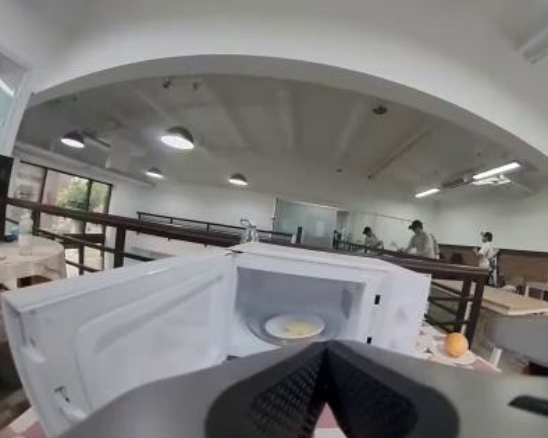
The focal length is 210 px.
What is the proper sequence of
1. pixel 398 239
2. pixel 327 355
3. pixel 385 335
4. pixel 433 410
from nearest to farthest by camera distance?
pixel 433 410, pixel 327 355, pixel 385 335, pixel 398 239

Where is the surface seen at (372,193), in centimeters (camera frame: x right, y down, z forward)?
(204.3, -56.5, 411.0)

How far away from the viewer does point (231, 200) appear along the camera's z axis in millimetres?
4513

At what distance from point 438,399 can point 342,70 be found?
1.53 metres

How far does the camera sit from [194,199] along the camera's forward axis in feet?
15.15

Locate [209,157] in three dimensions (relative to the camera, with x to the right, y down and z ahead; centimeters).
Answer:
(-140.1, -131.6, 450.7)

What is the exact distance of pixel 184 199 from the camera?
182.96 inches

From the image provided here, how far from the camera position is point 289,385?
0.07 metres

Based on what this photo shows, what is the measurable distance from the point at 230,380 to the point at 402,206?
4860mm

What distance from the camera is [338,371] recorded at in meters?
0.08

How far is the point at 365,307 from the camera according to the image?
15.25 inches

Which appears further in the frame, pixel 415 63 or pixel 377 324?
pixel 415 63

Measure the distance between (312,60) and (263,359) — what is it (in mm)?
1521

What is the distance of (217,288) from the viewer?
0.38 metres

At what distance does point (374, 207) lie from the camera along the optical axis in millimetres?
4085

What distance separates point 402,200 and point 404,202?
4.8 centimetres

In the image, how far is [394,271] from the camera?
38.0 cm

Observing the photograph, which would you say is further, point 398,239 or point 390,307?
point 398,239

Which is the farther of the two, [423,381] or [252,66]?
[252,66]

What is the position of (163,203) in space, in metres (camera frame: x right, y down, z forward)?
(-2.528, -0.377, 4.699)

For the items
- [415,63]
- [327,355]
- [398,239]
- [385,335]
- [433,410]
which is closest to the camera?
[433,410]

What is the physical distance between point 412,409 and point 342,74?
5.084ft

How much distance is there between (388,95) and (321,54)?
517 mm
